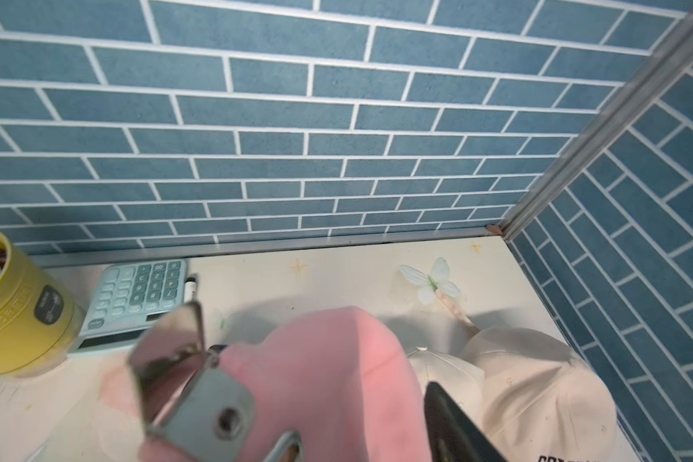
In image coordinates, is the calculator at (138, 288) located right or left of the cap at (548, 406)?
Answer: left
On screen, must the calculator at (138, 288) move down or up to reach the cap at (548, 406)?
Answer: down
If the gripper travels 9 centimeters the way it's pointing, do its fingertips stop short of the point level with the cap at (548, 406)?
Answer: yes
